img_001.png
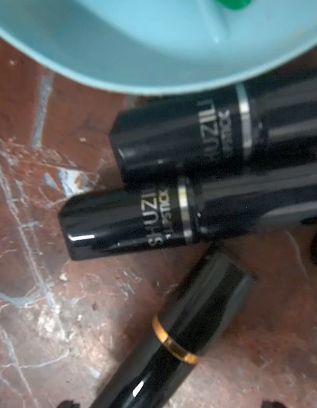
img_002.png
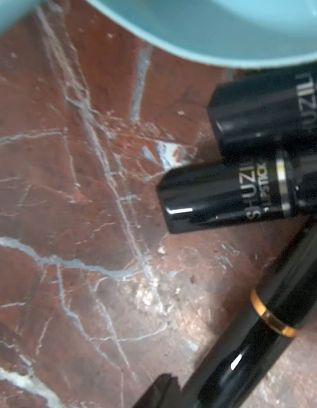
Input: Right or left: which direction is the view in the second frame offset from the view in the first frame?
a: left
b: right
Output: a
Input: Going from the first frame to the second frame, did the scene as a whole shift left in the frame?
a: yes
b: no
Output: b
